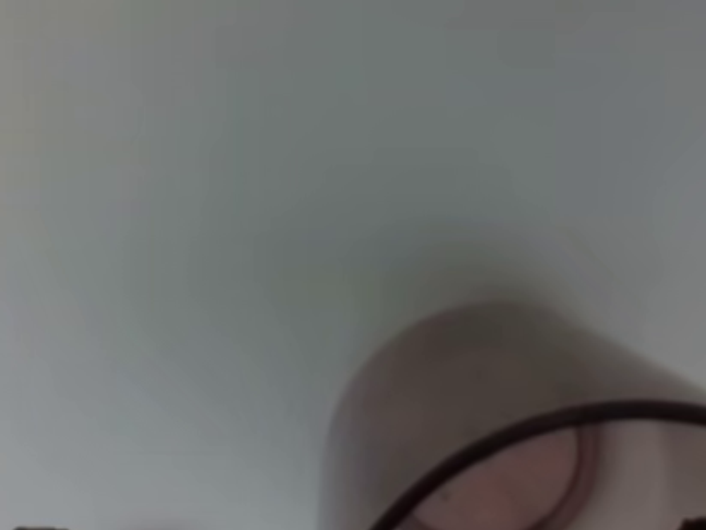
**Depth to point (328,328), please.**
roughly 198 mm

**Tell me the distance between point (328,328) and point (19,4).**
roughly 81 mm

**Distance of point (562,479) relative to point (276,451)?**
roughly 56 mm

